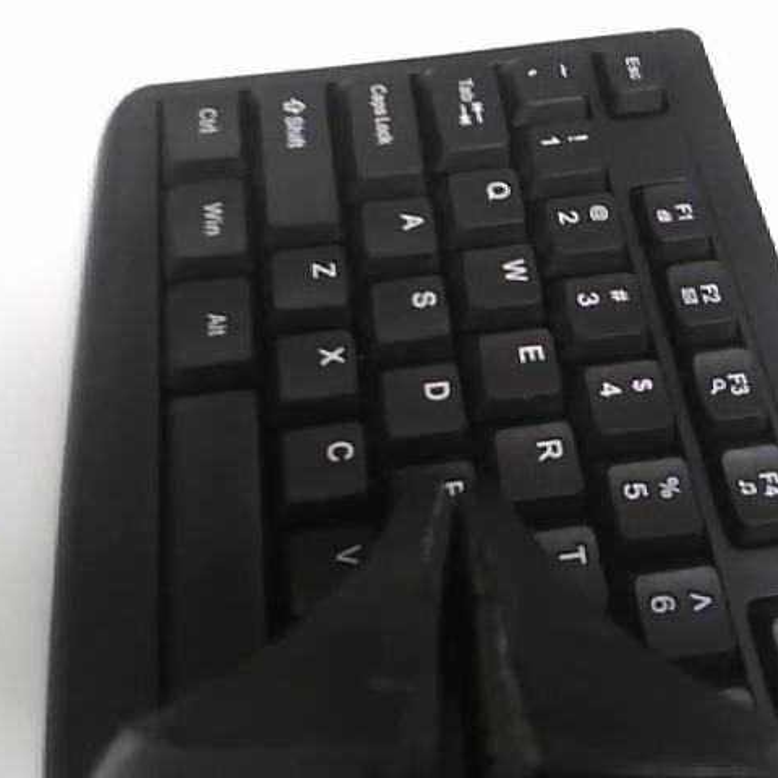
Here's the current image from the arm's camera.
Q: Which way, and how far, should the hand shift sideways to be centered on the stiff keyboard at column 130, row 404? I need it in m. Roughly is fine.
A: About 0.06 m left.
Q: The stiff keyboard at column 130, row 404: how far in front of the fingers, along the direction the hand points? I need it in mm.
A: Something like 38 mm.
